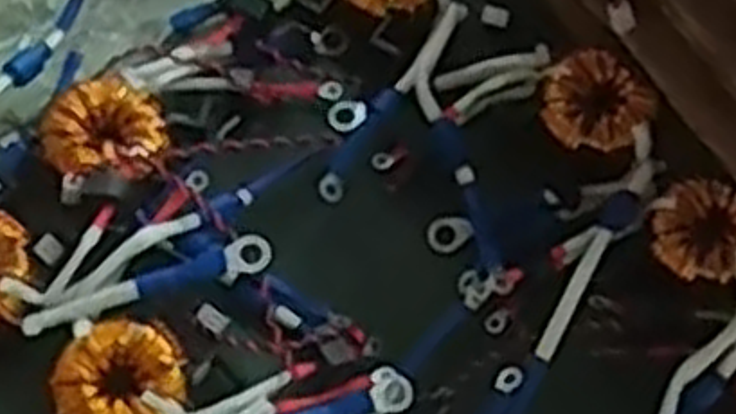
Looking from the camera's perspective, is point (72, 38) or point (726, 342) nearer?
point (726, 342)

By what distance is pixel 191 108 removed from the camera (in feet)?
2.13

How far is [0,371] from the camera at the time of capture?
0.60 meters

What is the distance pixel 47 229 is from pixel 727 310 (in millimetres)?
318

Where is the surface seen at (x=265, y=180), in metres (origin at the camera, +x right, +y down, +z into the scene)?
(-0.050, -0.013, 0.638)

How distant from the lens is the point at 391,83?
65.8 cm

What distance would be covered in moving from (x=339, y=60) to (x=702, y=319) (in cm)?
22.4

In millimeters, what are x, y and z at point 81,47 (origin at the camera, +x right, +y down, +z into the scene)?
(-146, -81, 662)

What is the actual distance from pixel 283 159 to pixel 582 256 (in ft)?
0.50

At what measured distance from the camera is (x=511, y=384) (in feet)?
1.92

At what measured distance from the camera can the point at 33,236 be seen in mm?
598

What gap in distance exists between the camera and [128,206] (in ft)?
1.99

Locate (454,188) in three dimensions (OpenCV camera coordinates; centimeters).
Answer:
(4.3, -0.9, 64.5)

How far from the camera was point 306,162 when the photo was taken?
64.6cm

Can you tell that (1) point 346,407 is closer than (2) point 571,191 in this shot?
Yes

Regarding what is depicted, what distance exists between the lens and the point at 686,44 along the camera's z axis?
0.60m

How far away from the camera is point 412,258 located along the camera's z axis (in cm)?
63.8

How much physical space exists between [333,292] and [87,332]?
120 mm

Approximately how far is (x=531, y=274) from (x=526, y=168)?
2.59 inches

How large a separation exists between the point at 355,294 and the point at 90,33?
0.20 m
